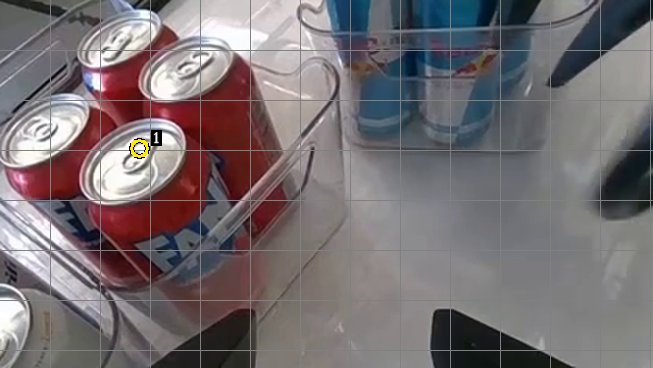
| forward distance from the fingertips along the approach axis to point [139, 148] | 5.9 in. |
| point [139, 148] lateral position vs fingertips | 3.6 in left. |
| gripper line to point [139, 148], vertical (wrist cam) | 0.6 in up. |
